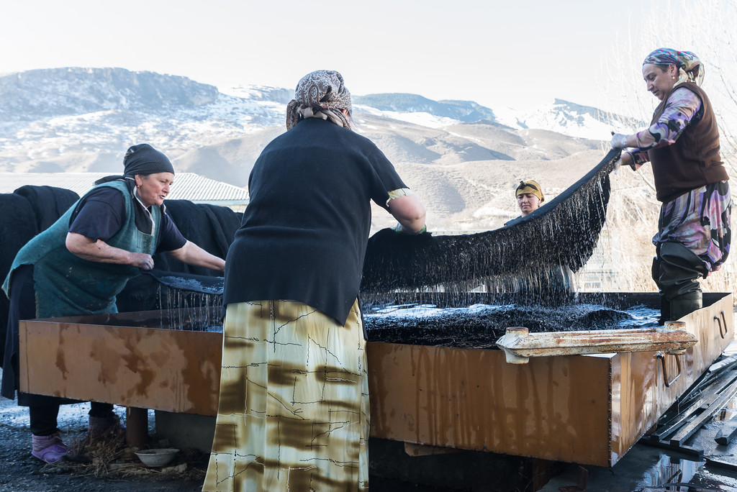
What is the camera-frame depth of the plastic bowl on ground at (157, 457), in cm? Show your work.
Edges: (135, 452), (179, 450)
Actual size across the line of sight ≈ 21.8 cm
Apparent size = sqrt((179 - 135)^2 + (452 - 450)^2) = 44 px
Focal length ≈ 570 px
Depth = focal length * actual size / apparent size = 570 * 21.8 / 44 = 282.4 cm
